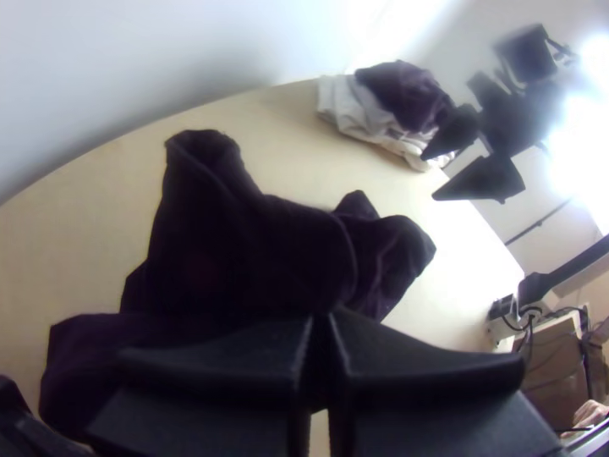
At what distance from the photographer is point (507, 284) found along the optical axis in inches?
22.47

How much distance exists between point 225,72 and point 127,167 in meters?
0.364

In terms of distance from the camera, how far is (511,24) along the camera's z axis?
837mm

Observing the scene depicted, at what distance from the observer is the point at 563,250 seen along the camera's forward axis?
1185 mm

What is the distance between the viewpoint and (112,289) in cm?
26.1

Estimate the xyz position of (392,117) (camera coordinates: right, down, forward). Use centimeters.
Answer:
(16.7, -21.6, 51.7)

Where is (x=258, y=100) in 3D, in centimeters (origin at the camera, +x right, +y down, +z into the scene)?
(-8.9, -24.4, 51.4)

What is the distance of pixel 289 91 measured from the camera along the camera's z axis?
22.46 inches

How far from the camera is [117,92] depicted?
0.389 metres

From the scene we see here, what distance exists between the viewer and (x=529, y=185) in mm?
1213

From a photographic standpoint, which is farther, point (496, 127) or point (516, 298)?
point (516, 298)

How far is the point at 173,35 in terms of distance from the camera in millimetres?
389

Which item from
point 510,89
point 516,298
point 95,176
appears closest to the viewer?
point 510,89

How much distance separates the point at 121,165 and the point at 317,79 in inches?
19.70

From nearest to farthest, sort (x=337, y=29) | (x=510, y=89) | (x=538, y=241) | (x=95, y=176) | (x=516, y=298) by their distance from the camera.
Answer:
(x=510, y=89) → (x=95, y=176) → (x=516, y=298) → (x=337, y=29) → (x=538, y=241)

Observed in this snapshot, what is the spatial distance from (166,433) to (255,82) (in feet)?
2.567

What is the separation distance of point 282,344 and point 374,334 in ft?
0.074

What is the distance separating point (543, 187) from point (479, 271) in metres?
1.126

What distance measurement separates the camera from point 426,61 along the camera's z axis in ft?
4.106

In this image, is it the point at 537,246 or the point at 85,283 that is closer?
the point at 85,283

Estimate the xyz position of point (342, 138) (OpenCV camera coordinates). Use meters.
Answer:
(0.075, -0.179, 0.558)

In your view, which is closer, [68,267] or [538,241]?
[68,267]

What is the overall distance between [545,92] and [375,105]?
0.359m
